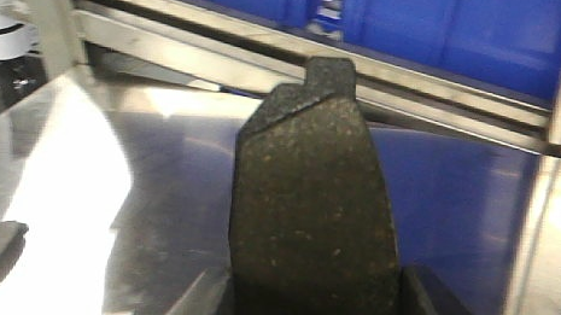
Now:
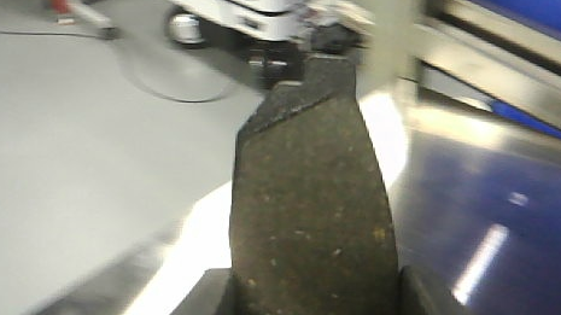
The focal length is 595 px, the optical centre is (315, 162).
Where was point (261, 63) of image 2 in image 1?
[3, 85]
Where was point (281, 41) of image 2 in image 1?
[17, 58]
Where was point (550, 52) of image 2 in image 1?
[200, 19]
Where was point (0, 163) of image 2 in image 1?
out of view
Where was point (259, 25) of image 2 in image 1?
out of view
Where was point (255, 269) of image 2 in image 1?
moved
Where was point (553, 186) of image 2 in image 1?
[210, 131]
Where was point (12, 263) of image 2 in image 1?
out of view
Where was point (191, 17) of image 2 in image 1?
out of view
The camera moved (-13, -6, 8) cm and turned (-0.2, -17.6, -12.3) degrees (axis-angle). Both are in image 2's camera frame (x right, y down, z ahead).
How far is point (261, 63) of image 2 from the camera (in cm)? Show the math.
Match in image 1: (3, 85)
Lens distortion: small
With the camera's turn undone = (3, 85) rotated by (0.2, 17.6, 12.3) degrees = (229, 50)
Shift in x = 229 - 261 = -32 px
Pixels from centre = 229 - 315 = -86 px
Depth = (focal length * move right - pixels from centre * move ahead) / shift = (595 * (-13) - (-86) * 8) / (-32) = (-7735 - (-688)) / (-32) = -7047 / (-32) = 220.2 cm
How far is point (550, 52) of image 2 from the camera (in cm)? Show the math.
Match in image 1: (200, 19)
Lens distortion: small
With the camera's turn undone = (200, 19) rotated by (0.2, 17.6, 12.3) degrees = (416, 16)
Shift in x = 416 - 550 = -134 px
Pixels from centre = 416 - 315 = 101 px
Depth = (focal length * move right - pixels from centre * move ahead) / shift = (595 * (-13) - 101 * 8) / (-134) = (-7735 - 808) / (-134) = -8543 / (-134) = 63.8 cm
